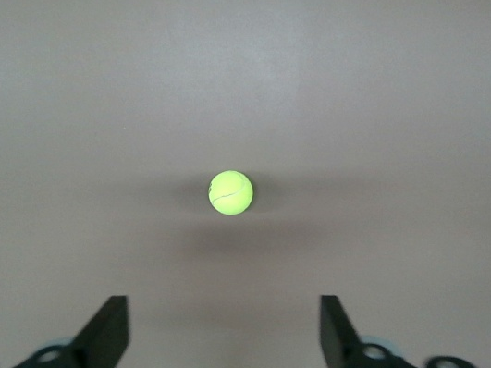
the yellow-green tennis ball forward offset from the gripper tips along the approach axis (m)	0.338
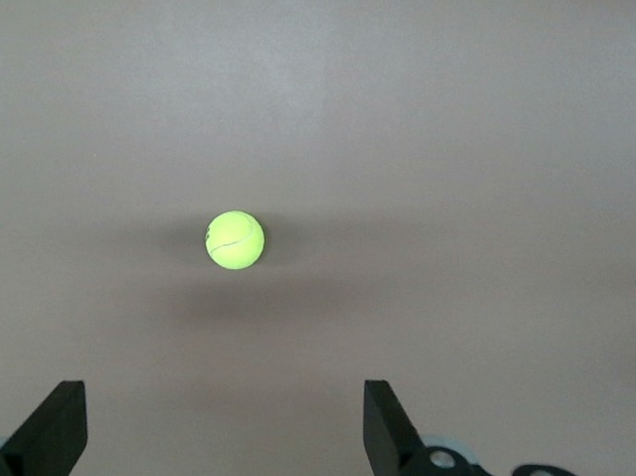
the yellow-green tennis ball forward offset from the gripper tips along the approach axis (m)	0.337
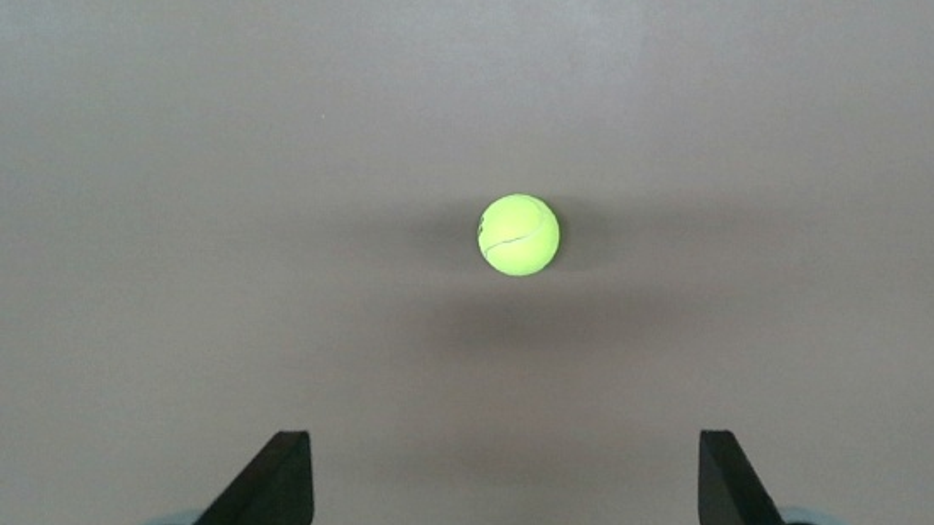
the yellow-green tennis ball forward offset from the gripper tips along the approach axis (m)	0.338
